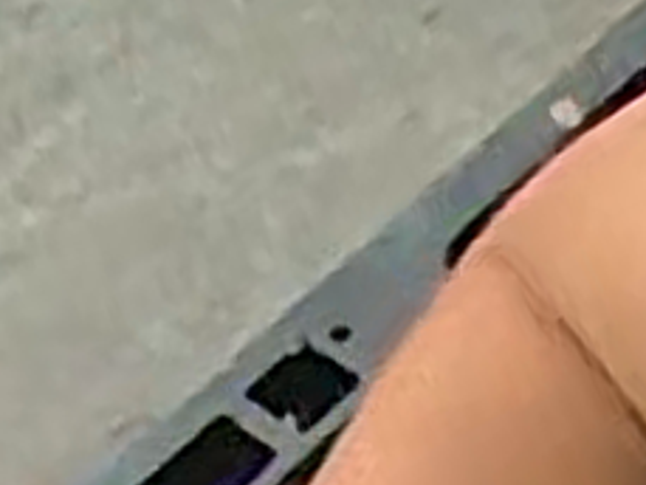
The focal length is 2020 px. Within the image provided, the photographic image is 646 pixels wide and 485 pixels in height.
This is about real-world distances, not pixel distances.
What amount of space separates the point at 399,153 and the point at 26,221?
0.606 ft

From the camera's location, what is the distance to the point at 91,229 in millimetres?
976

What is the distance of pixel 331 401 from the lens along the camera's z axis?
2.464 feet

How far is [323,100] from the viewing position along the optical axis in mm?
955

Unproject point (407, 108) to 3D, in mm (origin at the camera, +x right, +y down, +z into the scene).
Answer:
(41, -64, 971)

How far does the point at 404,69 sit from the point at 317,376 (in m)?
0.248

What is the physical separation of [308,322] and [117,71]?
0.397 m

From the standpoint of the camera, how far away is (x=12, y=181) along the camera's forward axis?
0.981 m

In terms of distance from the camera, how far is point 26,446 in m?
0.914

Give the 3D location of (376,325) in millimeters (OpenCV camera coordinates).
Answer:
(20, 31, 754)

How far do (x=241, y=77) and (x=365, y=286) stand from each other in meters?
0.235

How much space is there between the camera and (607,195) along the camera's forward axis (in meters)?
0.337

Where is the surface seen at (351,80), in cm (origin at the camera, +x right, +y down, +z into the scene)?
(1.3, -7.6, 95.3)

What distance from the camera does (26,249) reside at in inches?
39.35

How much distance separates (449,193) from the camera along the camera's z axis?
757 millimetres

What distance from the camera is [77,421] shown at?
3.035 ft
